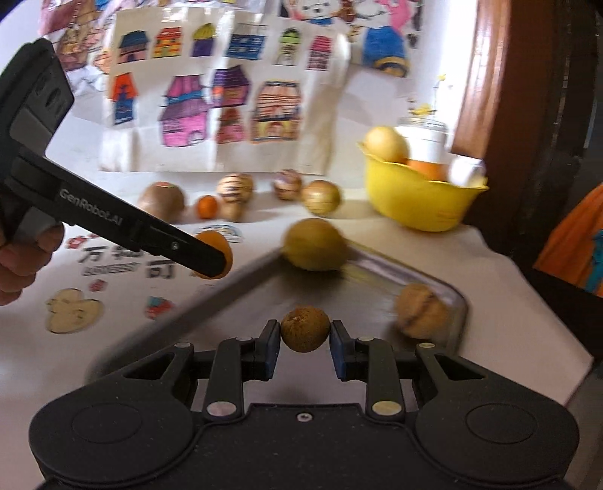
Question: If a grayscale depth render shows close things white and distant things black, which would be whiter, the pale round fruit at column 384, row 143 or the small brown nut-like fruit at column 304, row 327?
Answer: the small brown nut-like fruit

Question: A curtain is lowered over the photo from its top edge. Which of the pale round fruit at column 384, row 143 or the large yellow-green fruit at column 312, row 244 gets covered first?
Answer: the pale round fruit

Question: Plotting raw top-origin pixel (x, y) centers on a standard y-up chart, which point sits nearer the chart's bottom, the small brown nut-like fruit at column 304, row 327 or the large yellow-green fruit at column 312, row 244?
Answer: the large yellow-green fruit

